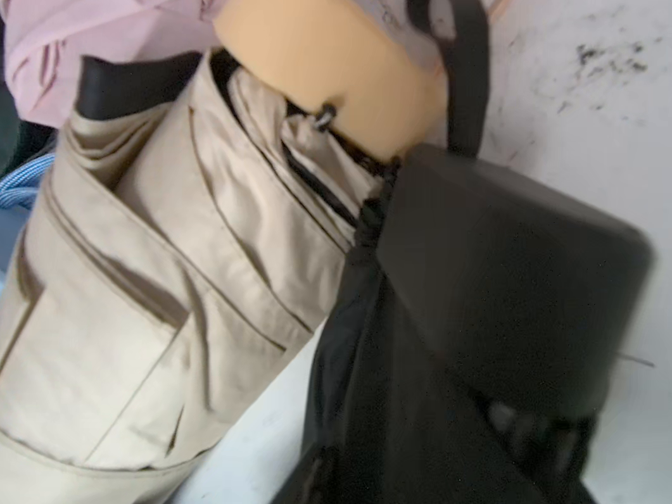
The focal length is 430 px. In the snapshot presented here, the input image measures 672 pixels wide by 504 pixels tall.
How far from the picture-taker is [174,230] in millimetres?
98

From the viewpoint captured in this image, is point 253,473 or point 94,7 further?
point 253,473

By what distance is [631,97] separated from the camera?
0.09 meters

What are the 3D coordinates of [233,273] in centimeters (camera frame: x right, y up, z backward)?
(-2.1, -0.4, -10.0)

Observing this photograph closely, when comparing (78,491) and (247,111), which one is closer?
(247,111)

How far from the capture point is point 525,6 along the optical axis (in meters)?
0.10

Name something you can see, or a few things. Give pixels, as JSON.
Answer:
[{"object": "black umbrella", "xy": [515, 278]}]

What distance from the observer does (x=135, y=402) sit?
0.11m

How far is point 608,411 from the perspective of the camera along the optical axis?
9.9 cm

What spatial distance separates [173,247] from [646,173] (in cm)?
10.9

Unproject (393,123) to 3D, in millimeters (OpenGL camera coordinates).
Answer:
(13, 27, -93)

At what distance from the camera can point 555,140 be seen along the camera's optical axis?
0.10 meters

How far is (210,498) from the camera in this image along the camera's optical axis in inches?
6.97

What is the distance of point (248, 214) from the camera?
0.313ft

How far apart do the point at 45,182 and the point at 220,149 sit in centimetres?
4.3

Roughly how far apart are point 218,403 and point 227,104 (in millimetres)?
70

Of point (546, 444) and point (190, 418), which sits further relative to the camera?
point (190, 418)

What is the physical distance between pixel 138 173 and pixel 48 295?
33 mm
